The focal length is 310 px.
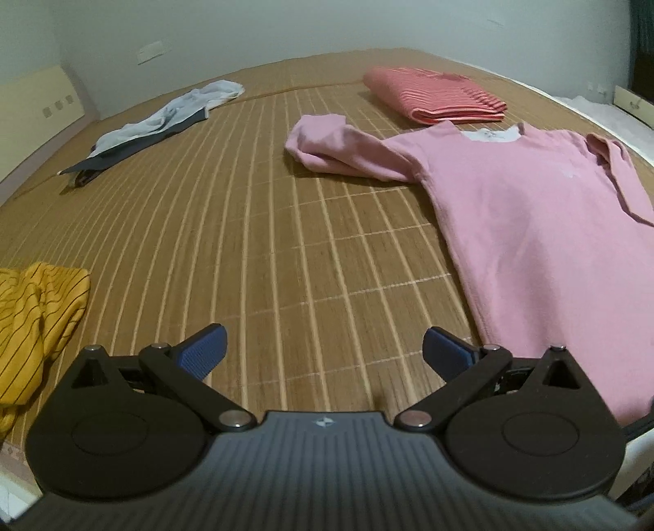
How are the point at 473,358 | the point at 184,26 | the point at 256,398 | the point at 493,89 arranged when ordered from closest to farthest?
the point at 473,358, the point at 256,398, the point at 493,89, the point at 184,26

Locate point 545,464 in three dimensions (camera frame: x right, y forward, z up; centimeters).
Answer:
(4.0, 3.5, -3.8)

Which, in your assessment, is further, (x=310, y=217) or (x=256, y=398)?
(x=310, y=217)

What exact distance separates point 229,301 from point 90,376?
195 mm

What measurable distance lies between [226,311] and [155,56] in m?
1.87

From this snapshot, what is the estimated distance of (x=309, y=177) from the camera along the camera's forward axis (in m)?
0.39

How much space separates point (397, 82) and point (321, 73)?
1.695 ft

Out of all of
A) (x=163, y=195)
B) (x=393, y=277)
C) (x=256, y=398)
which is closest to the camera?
(x=256, y=398)

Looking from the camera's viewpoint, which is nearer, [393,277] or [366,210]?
[393,277]

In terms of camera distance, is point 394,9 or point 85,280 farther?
point 394,9

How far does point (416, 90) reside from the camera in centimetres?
50.6

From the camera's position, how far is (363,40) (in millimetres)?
1428

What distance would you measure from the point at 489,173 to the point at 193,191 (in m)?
0.41

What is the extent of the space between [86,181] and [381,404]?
0.81m

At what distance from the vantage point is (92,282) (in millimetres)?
309

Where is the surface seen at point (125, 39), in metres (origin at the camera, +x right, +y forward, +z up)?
(-1.203, 1.179, 1.306)

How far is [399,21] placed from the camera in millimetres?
1358

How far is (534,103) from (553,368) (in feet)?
2.66

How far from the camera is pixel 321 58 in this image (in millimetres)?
1256

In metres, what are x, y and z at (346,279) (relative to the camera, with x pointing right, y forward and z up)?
(0.018, 0.264, -0.019)

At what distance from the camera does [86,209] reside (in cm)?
46.3

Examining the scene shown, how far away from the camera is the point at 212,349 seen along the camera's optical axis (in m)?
0.12

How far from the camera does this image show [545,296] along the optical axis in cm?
21.1
